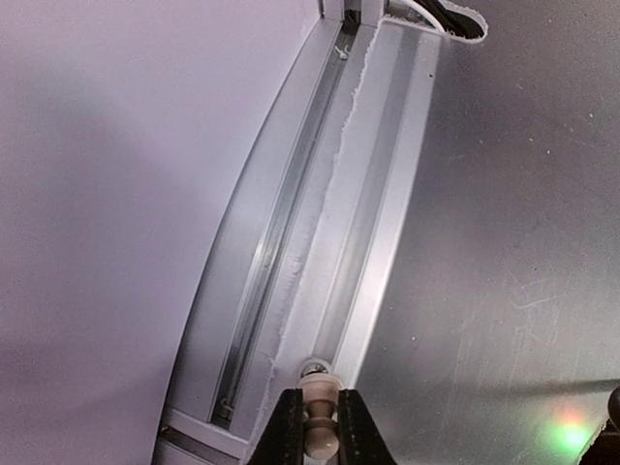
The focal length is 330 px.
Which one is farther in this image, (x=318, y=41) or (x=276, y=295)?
(x=318, y=41)

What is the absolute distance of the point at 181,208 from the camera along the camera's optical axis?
9.1 centimetres

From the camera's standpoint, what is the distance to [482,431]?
0.098m

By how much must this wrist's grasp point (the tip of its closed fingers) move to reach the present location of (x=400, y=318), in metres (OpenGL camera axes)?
(0.029, 0.023, -0.019)

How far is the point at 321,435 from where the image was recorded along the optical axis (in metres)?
0.071

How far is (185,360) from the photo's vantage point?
11.7 centimetres

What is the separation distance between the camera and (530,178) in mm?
114

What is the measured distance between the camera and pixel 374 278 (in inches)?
4.52

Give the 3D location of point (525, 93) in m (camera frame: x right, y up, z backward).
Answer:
(0.097, 0.063, -0.121)

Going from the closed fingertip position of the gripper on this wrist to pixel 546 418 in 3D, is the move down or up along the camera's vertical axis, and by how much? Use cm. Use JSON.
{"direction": "down", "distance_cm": 2.2}

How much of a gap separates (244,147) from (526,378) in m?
0.140

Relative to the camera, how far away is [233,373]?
0.375 ft

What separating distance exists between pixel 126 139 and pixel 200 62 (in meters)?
0.030

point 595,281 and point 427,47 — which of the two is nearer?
point 595,281

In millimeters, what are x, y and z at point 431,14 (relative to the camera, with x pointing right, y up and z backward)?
(55, 102, -126)

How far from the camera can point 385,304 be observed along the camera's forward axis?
11.3cm

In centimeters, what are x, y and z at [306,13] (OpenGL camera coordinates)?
(-0.4, 9.9, -12.7)

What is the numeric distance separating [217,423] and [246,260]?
6.8 centimetres

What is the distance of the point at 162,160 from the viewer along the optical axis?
0.246ft

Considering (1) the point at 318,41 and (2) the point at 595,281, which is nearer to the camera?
(2) the point at 595,281

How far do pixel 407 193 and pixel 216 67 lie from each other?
7.9 cm

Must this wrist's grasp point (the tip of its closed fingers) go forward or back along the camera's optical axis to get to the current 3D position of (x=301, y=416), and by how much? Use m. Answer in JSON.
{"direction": "back", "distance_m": 0.019}

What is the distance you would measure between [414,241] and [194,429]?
115 millimetres

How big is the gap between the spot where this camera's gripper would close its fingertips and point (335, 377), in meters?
0.011

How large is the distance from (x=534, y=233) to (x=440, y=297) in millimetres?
47
